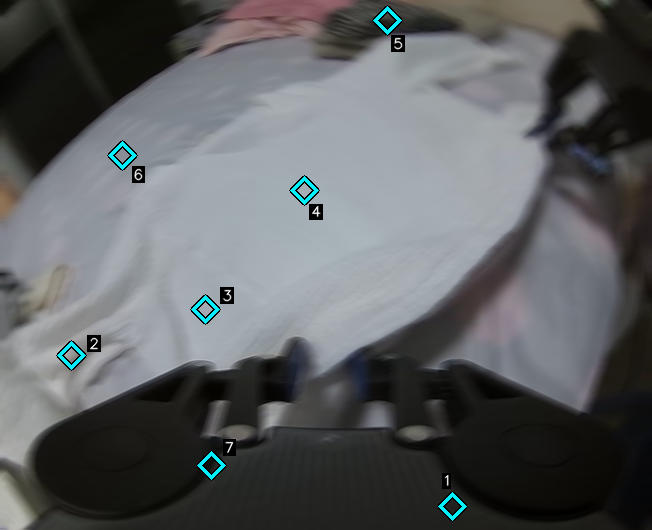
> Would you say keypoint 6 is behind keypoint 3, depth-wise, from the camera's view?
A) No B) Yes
B
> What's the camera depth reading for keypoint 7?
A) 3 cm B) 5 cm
B
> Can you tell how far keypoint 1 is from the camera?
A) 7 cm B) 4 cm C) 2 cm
B
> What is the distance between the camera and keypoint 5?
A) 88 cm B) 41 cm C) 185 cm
B
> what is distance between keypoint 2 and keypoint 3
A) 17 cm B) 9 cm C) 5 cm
A
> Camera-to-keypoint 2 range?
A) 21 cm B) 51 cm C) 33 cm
A
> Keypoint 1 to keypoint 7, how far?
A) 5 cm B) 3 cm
A
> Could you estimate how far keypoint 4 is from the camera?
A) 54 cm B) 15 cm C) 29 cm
C
